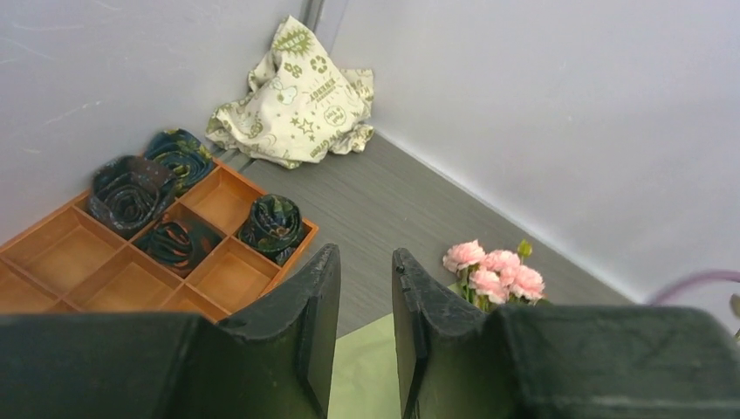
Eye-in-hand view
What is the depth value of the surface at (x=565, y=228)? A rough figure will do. 30 inches
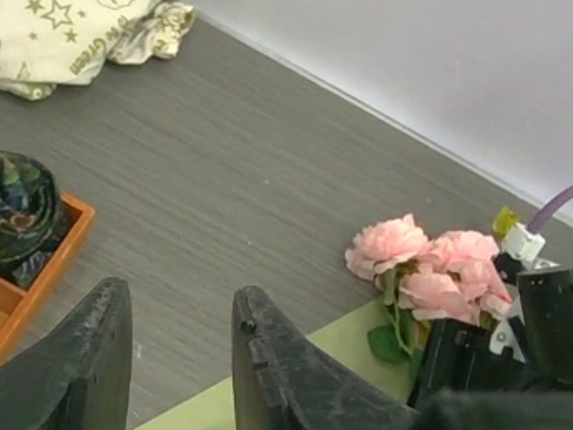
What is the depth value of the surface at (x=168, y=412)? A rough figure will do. 20 inches
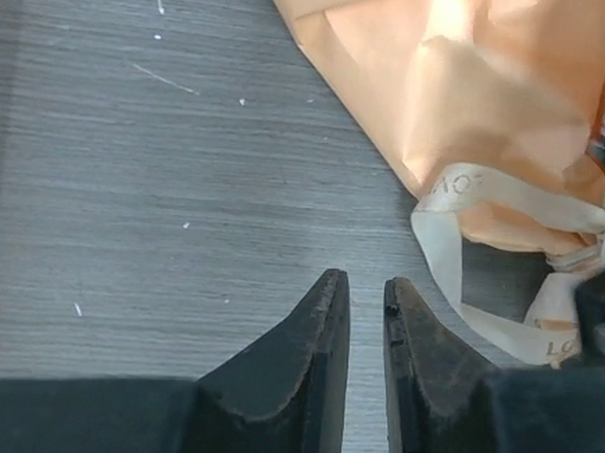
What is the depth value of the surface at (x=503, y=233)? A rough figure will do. 12 inches
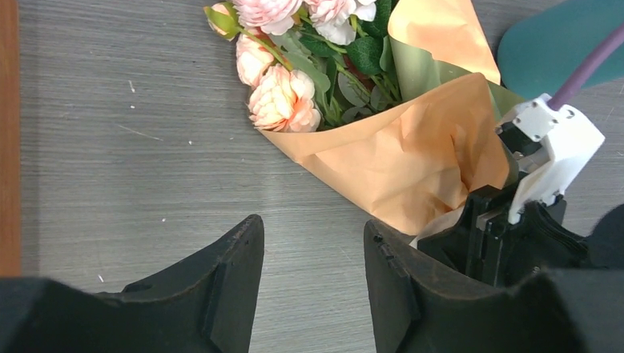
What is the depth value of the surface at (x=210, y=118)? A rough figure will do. 13 inches
